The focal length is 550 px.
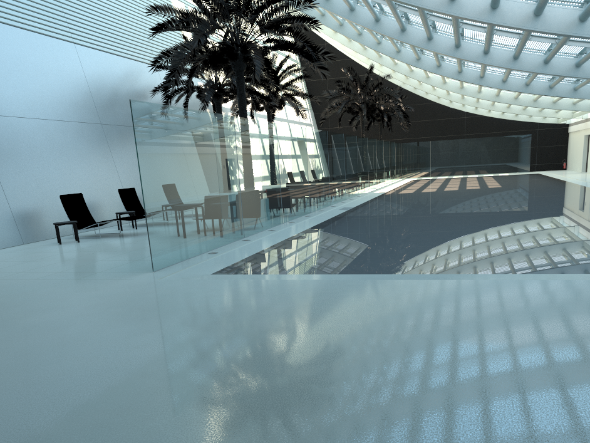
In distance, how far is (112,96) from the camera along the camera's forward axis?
785 inches

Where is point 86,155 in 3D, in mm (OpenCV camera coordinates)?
(-6450, -1975, 17662)

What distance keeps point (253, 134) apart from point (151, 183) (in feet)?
16.0

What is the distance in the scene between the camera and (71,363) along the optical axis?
4682 millimetres

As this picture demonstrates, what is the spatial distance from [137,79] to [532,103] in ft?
65.8

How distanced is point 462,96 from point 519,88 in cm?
1119

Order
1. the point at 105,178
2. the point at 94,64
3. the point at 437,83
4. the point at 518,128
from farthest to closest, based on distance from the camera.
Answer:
1. the point at 518,128
2. the point at 437,83
3. the point at 94,64
4. the point at 105,178

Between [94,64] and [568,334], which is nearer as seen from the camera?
[568,334]

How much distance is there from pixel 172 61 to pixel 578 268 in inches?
431

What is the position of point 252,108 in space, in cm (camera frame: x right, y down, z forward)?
(-205, -538, 2806)

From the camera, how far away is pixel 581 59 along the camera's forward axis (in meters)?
17.4

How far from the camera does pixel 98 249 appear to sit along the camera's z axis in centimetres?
1228

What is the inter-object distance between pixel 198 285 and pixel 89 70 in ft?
45.5

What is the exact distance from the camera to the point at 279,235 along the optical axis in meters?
13.1

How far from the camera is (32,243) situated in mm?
14333

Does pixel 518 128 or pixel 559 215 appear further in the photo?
pixel 518 128

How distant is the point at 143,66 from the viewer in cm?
2250

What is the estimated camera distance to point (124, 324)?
584cm

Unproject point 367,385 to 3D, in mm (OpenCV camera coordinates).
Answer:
(524, 1164, 3782)

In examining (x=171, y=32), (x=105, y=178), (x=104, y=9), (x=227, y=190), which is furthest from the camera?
(x=171, y=32)

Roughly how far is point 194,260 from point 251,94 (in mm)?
12920

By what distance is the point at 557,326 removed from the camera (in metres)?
4.85

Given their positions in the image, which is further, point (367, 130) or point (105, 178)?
point (367, 130)
